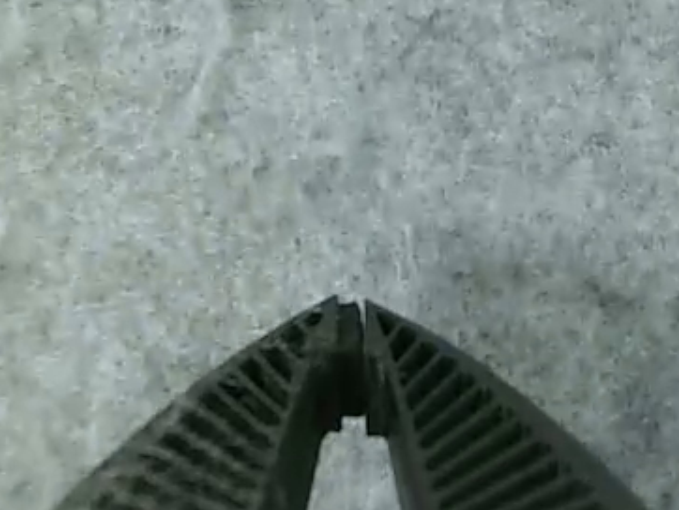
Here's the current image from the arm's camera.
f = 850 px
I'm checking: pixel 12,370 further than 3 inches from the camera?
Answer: Yep.
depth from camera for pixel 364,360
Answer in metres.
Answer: Around 0.126 metres.
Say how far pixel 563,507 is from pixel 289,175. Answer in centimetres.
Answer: Around 9.0 centimetres.
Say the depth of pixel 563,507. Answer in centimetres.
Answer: Around 9.0 centimetres.
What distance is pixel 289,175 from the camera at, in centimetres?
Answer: Around 16.2 centimetres.
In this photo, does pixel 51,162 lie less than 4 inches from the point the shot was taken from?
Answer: Nope.
